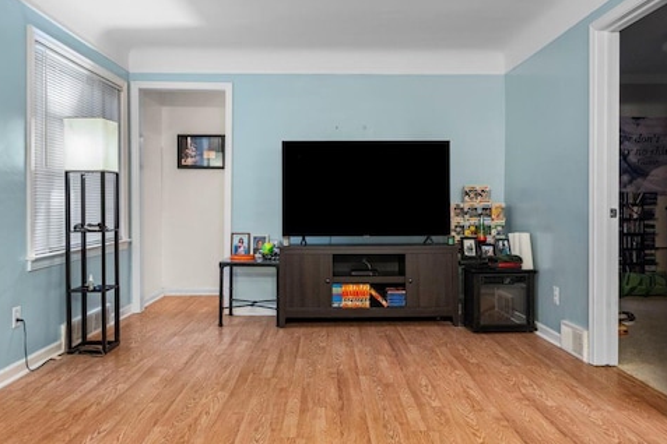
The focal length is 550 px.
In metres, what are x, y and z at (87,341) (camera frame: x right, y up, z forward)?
(-1.68, -0.82, 3.74)

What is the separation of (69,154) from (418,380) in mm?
2583

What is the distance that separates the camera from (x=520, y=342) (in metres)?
3.96

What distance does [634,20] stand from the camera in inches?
124

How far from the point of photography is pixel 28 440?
2225mm

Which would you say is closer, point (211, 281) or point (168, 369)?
point (168, 369)

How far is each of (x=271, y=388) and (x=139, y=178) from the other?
9.29 ft

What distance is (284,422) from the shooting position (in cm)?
242

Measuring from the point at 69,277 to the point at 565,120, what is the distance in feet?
11.4

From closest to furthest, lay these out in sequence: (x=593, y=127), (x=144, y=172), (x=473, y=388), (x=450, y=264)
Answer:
(x=473, y=388), (x=593, y=127), (x=450, y=264), (x=144, y=172)

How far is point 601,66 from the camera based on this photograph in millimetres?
3410

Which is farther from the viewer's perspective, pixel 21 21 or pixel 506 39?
pixel 506 39

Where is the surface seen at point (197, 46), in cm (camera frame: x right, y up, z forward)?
(-118, 152, 483)

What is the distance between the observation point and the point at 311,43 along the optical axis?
475cm

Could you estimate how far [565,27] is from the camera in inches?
151

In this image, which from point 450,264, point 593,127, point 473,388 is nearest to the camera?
point 473,388

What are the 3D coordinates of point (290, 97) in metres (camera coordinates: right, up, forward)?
(-0.39, 1.12, 5.01)

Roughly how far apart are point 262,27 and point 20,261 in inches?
95.7

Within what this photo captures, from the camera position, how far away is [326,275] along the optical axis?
4504 millimetres

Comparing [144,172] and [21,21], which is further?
[144,172]

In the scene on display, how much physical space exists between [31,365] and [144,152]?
290 centimetres

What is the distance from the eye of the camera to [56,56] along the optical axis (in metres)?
3.70

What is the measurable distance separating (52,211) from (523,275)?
343cm
